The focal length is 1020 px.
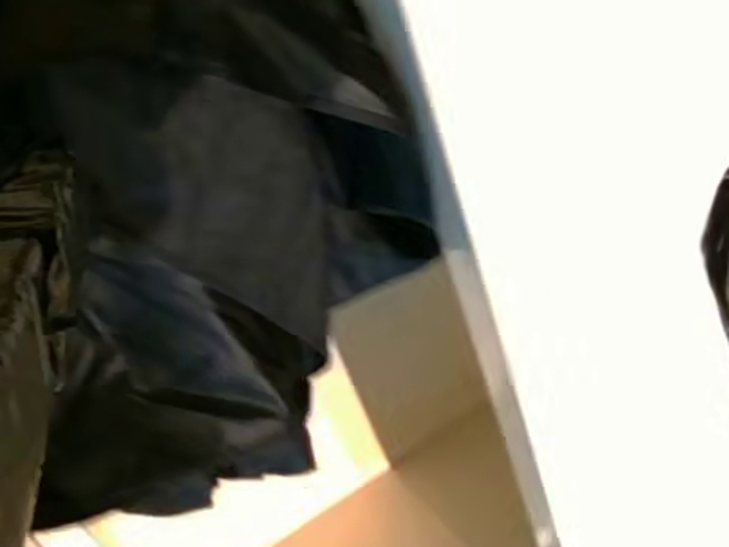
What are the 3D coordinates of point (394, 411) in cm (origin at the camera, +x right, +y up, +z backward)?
(1.2, -5.7, -42.5)

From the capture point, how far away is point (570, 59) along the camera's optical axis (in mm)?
201

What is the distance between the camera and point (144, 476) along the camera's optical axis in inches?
9.64

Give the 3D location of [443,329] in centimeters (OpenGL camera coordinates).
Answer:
(3.1, -2.3, -41.7)

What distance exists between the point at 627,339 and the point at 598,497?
0.05m

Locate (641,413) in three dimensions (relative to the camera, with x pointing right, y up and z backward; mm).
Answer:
(73, -37, -274)

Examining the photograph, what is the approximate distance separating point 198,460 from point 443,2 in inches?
4.96

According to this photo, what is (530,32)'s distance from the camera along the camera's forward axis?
0.632ft

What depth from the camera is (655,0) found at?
20.6cm

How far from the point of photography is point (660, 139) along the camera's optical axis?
0.743 ft

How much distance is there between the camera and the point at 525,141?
206 mm

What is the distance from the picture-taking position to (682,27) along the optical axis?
0.21 meters

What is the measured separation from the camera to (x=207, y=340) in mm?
222

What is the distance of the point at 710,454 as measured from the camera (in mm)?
306
